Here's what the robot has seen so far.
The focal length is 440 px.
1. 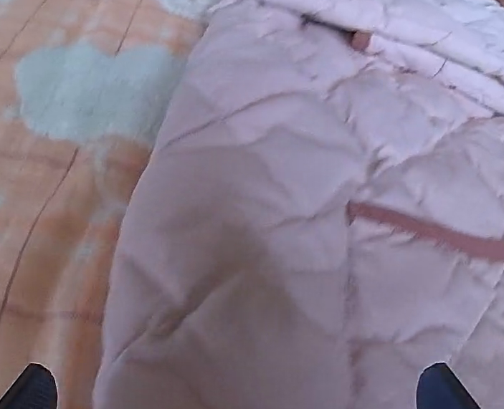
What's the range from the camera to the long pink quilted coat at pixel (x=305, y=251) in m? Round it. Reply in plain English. The image puts the long pink quilted coat at pixel (x=305, y=251) at a depth of 0.17 meters.
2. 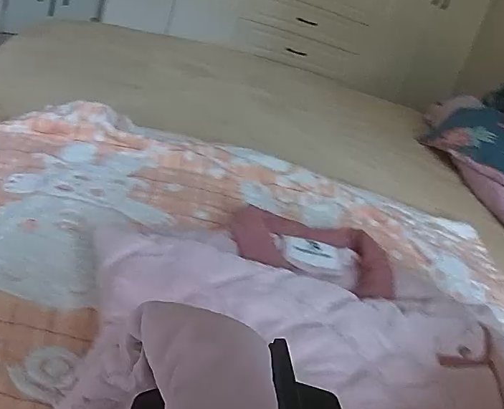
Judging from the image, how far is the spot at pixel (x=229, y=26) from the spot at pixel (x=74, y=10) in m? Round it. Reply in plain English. The distance from the spot at pixel (x=229, y=26) to the spot at pixel (x=74, y=10) is 1.17 meters.
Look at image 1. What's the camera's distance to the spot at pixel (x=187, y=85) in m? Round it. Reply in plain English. The camera sees the spot at pixel (x=187, y=85) at a depth of 0.22 meters.
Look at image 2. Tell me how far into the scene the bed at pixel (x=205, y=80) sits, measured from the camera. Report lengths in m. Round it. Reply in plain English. The bed at pixel (x=205, y=80) sits 1.23 meters from the camera.
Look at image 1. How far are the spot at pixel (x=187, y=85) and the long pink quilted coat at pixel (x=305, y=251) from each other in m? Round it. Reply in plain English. In the real scene, the spot at pixel (x=187, y=85) and the long pink quilted coat at pixel (x=305, y=251) are separated by 0.11 meters, point to point.
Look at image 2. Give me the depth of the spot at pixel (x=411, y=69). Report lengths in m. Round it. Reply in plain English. Seen from the camera, the spot at pixel (x=411, y=69) lies at a depth of 2.78 meters.
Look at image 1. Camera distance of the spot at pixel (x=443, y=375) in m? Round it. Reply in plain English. The spot at pixel (x=443, y=375) is at a depth of 0.09 meters.
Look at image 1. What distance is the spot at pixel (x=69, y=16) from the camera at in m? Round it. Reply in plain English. In camera coordinates, the spot at pixel (x=69, y=16) has a depth of 0.28 meters.
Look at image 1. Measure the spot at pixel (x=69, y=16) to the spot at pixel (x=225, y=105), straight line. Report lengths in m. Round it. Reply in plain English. Measured point to point, the spot at pixel (x=69, y=16) and the spot at pixel (x=225, y=105) are 0.16 meters apart.
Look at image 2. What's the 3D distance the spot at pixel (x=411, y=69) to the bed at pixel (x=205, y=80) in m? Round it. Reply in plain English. The distance separating the spot at pixel (x=411, y=69) and the bed at pixel (x=205, y=80) is roughly 2.05 meters.
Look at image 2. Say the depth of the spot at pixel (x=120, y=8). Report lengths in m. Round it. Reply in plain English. The distance from the camera to the spot at pixel (x=120, y=8) comes out to 2.37 meters.
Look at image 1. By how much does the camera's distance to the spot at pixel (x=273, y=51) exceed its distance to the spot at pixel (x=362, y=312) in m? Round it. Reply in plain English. The range offset of the spot at pixel (x=273, y=51) beyond the spot at pixel (x=362, y=312) is 0.09 meters.
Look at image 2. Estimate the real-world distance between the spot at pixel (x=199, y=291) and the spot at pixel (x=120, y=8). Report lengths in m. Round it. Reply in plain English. The spot at pixel (x=120, y=8) lies at a distance from the spot at pixel (x=199, y=291) of about 2.45 meters.
